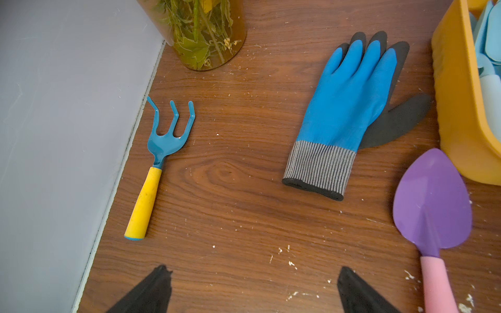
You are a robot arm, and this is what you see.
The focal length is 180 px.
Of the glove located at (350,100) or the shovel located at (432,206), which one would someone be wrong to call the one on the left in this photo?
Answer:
The shovel
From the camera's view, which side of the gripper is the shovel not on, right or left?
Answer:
Left
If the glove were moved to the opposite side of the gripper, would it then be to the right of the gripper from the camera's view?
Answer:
No
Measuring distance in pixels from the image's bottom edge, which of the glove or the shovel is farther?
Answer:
The glove
